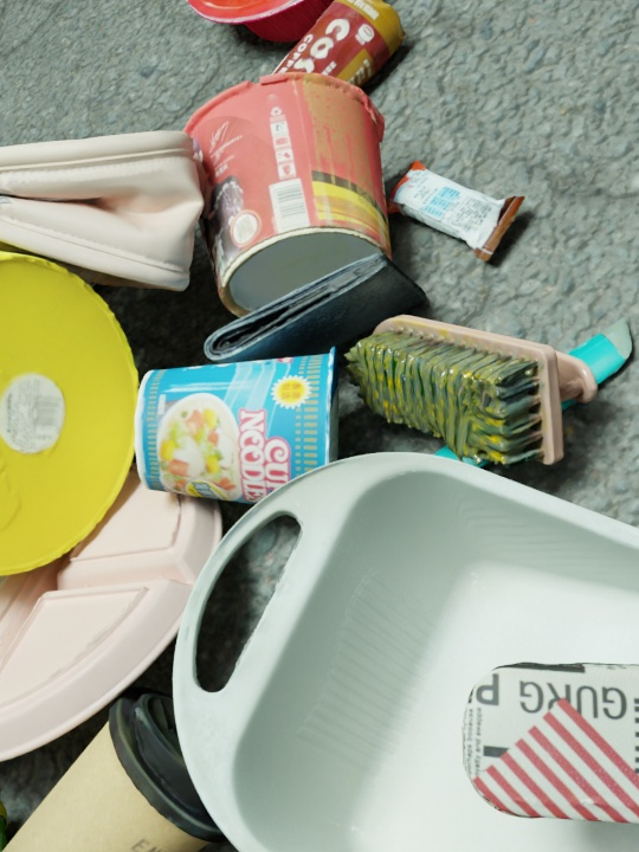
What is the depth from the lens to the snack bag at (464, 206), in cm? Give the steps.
Opposite edges: (401, 176), (506, 232)
True size across the view ~ 7.6 cm
Size in the image = sqrt((506 - 401)**2 + (232 - 176)**2) = 119 px
Focal length ~ 1090 px
Depth = focal length * true size / size in the image = 1090 * 7.6 / 119 = 69.6 cm
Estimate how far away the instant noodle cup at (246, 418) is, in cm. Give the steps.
Opposite edges: (134, 427), (335, 427)
True size across the view ~ 11.5 cm
Size in the image = 335 - 134 = 201 px
Depth = focal length * true size / size in the image = 1090 * 11.5 / 201 = 62.4 cm
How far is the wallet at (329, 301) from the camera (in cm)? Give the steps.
Opposite edges: (211, 362), (399, 268)
True size across the view ~ 12.7 cm
Size in the image = sqrt((399 - 211)**2 + (362 - 268)**2) = 210 px
Depth = focal length * true size / size in the image = 1090 * 12.7 / 210 = 65.9 cm
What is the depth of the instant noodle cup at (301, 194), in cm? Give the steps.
Opposite edges: (273, 73), (315, 279)
True size across the view ~ 13.4 cm
Size in the image = sqrt((315 - 273)**2 + (279 - 73)**2) = 210 px
Depth = focal length * true size / size in the image = 1090 * 13.4 / 210 = 69.6 cm
